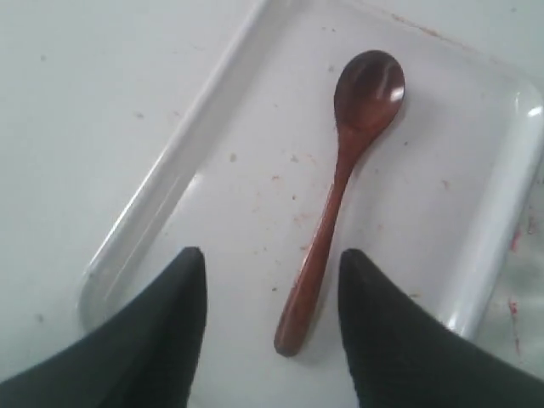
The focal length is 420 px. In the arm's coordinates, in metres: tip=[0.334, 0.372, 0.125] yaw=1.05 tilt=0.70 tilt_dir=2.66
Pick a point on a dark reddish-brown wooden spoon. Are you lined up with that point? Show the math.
Dark reddish-brown wooden spoon: pixel (369, 95)
Going straight down, the gripper lands at: (271, 315)
Offset right in the image ≈ 0.056 m
Offset up in the image ≈ 0.125 m
Image right, in the arm's axes = (cos(yaw), sin(yaw)) = (cos(1.05), sin(1.05)) = (0.498, 0.867)
Image up, in the arm's axes = (-sin(yaw), cos(yaw)) = (-0.867, 0.498)
Move = offset right · image right + offset up · image up = 0.056 · (0.498, 0.867) + 0.125 · (-0.867, 0.498) = (-0.080, 0.111) m
Goal = tip + move = (0.334, 0.372) + (-0.080, 0.111) = (0.254, 0.483) m
Length of the move = √((-0.080)² + 0.111²) = 0.137 m
Lined up (within 0.02 m)? 0.137 ≥ 0.02, so no
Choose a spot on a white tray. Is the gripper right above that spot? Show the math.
White tray: pixel (435, 195)
Going straight down, the gripper lands at: (271, 315)
Offset right in the image ≈ 0.096 m
Offset up in the image ≈ 0.069 m
Image right, in the arm's axes = (cos(yaw), sin(yaw)) = (cos(1.05), sin(1.05)) = (0.498, 0.867)
Image up, in the arm's axes = (-sin(yaw), cos(yaw)) = (-0.867, 0.498)
Move = offset right · image right + offset up · image up = 0.096 · (0.498, 0.867) + 0.069 · (-0.867, 0.498) = (-0.012, 0.118) m
Goal = tip + move = (0.334, 0.372) + (-0.012, 0.118) = (0.322, 0.490) m
Length of the move = √((-0.012)² + 0.118²) = 0.119 m
Lined up (within 0.02 m)? 0.119 ≥ 0.02, so no
